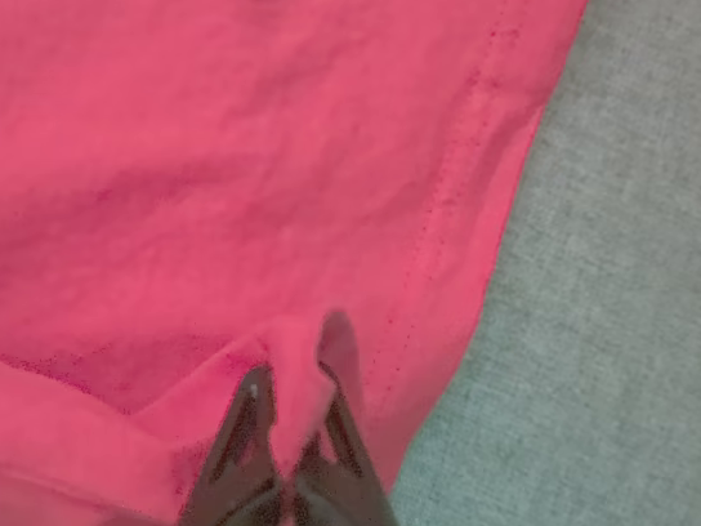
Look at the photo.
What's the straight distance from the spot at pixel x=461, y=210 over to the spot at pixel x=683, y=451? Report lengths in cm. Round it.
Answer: 7 cm
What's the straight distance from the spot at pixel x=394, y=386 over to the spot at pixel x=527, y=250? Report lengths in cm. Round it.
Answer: 4 cm
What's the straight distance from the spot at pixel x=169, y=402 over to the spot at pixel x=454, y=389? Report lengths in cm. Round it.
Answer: 6 cm
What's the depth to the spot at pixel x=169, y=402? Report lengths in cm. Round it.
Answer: 13 cm
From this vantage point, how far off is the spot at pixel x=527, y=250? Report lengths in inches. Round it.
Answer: 6 in
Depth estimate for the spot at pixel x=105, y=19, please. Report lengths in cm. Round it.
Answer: 14 cm
